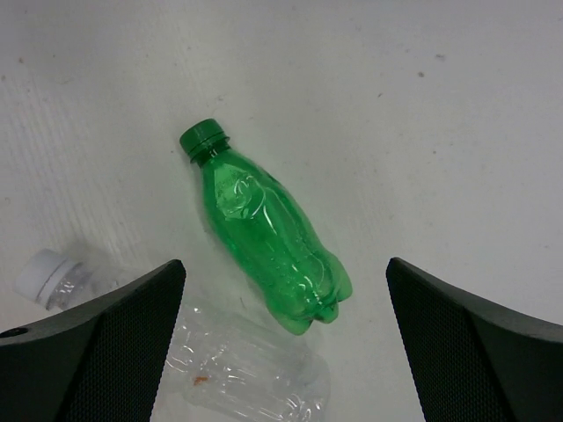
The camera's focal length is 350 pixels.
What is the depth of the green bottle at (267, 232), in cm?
24.6
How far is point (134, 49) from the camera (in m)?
0.255
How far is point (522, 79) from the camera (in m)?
0.355
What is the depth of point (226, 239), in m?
0.237
